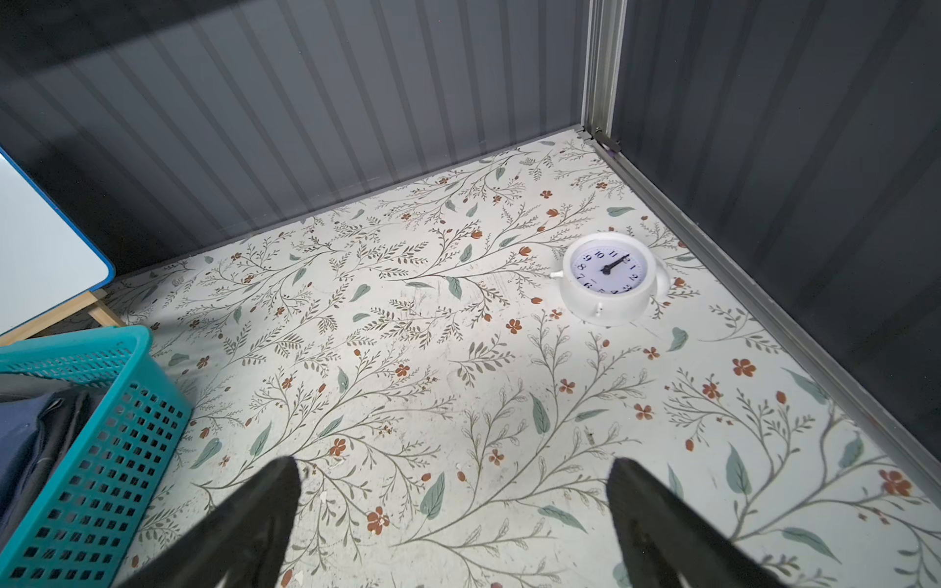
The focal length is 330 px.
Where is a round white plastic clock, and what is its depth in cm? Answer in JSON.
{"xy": [612, 274], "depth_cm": 33.0}
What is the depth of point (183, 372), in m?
0.414
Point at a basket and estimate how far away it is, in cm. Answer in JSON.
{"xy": [73, 535], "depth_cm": 26.2}
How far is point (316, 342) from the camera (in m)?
0.390
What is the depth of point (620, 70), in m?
0.502
